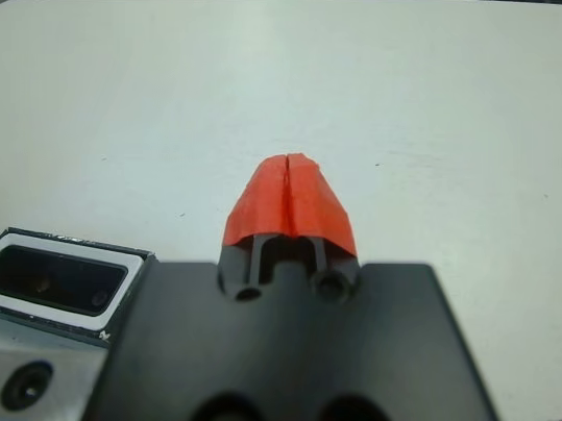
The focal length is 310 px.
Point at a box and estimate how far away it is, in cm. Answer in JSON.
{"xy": [57, 247], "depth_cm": 18.3}
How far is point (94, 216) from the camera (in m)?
0.224
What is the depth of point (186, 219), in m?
0.217
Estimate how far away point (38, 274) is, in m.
0.172
